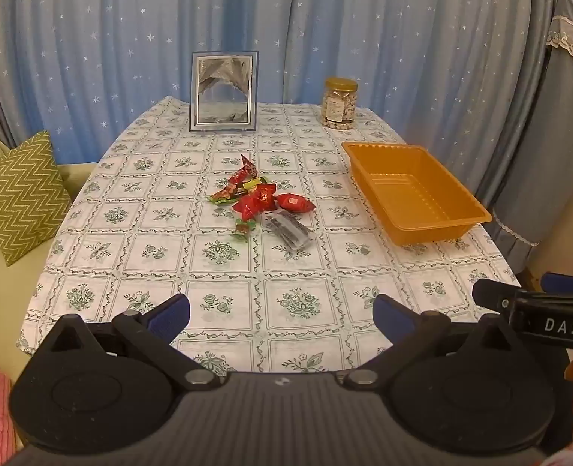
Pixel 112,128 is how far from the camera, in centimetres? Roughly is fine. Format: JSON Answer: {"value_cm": 91}
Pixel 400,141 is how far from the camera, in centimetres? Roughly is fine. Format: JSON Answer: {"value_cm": 73}
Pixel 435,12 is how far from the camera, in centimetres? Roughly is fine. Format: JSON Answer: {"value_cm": 71}
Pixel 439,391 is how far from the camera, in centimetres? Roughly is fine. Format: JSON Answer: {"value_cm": 5}
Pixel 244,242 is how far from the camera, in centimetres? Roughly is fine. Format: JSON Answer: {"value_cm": 41}
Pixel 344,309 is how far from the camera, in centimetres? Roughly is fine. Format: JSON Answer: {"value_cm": 33}
